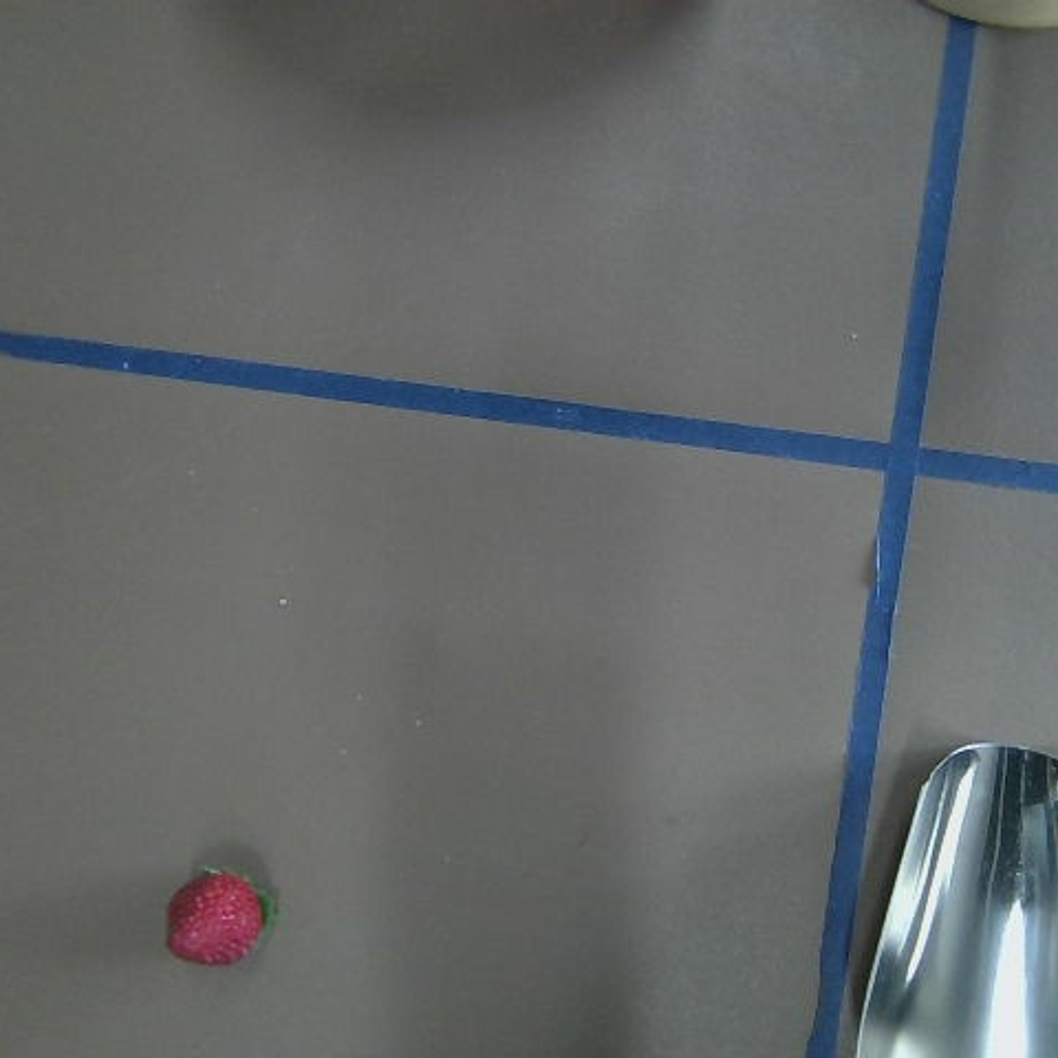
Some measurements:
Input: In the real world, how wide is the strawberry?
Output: 32mm wide.
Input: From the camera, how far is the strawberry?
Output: Maybe 348mm.
